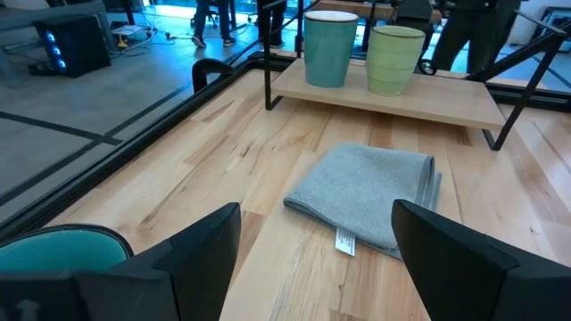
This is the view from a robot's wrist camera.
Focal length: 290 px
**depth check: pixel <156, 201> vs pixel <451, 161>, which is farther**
pixel <451, 161>

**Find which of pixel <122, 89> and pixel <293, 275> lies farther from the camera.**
pixel <122, 89>

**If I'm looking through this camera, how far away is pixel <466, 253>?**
6.8 centimetres

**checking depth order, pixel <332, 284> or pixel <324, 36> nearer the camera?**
pixel <332, 284>

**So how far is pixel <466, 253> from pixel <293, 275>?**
23.1 centimetres

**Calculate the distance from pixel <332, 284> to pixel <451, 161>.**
29.3 centimetres

